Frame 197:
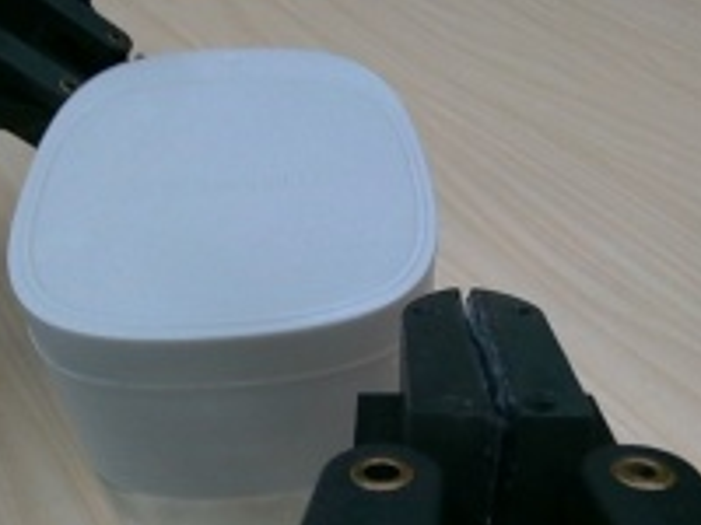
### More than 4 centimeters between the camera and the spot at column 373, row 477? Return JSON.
{"answer": true}

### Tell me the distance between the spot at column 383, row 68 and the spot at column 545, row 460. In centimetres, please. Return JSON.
{"answer_cm": 34.8}

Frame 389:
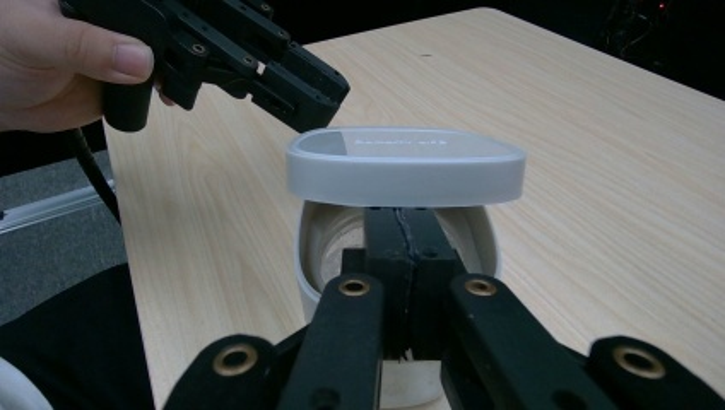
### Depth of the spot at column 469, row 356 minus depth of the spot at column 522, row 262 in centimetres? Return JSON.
{"answer_cm": -19.2}

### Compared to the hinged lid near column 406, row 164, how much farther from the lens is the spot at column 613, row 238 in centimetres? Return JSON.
{"answer_cm": 17.6}

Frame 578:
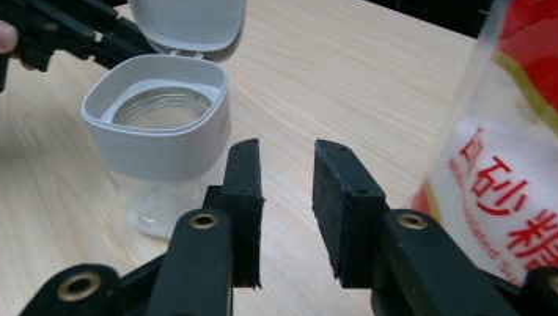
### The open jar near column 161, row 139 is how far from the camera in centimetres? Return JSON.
{"answer_cm": 16.8}

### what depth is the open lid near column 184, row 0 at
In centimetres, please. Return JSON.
{"answer_cm": 21.2}

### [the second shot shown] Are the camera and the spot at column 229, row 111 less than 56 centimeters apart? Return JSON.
{"answer": true}

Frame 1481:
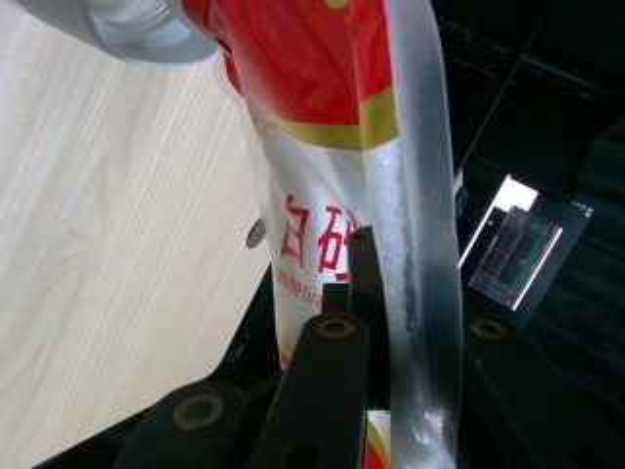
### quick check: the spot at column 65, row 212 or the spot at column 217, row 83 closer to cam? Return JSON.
{"answer": "spot at column 65, row 212"}

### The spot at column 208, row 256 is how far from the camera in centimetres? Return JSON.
{"answer_cm": 48.9}

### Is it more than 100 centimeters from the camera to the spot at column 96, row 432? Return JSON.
{"answer": false}

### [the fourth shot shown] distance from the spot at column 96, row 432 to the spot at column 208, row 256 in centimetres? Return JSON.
{"answer_cm": 22.0}

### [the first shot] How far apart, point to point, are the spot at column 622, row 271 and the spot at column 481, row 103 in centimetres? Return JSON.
{"answer_cm": 12.6}

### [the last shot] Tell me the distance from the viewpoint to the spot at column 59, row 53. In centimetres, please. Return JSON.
{"answer_cm": 24.7}

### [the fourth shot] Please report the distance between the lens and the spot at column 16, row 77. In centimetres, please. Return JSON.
{"answer_cm": 23.5}

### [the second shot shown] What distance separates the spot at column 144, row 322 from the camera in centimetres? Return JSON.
{"answer_cm": 22.3}

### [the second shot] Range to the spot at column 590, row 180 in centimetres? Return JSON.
{"answer_cm": 31.5}

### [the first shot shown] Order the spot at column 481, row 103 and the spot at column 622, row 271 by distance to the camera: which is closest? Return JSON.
{"answer": "spot at column 622, row 271"}

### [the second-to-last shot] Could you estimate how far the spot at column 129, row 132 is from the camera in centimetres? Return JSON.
{"answer_cm": 16.4}

